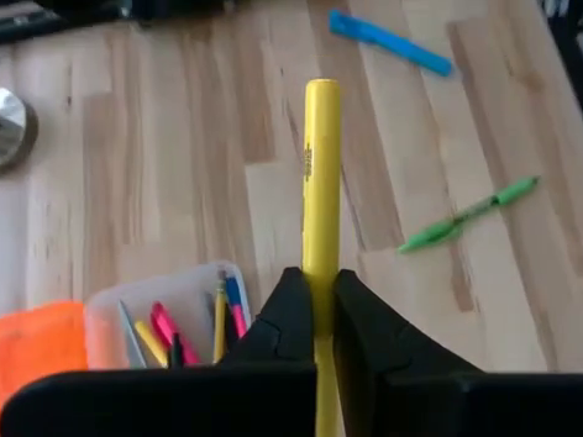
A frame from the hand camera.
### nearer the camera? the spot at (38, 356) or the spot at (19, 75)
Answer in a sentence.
The spot at (38, 356) and the spot at (19, 75) differ in depth, and the closer of them is the spot at (38, 356).

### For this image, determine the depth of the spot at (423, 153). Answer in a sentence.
The distance between the camera and the spot at (423, 153) comes out to 37.0 centimetres.

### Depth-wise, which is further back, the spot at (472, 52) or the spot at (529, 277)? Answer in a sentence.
Comparing the spot at (472, 52) with the spot at (529, 277), the object at greater depth is the spot at (472, 52).

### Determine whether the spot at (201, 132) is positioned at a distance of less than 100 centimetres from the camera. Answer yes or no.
yes

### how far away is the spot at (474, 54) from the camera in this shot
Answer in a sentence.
Looking through the camera, the spot at (474, 54) is about 39.0 centimetres away.

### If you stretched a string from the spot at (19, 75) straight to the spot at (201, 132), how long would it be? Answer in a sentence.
In the real scene, the spot at (19, 75) and the spot at (201, 132) are separated by 23.2 centimetres, point to point.

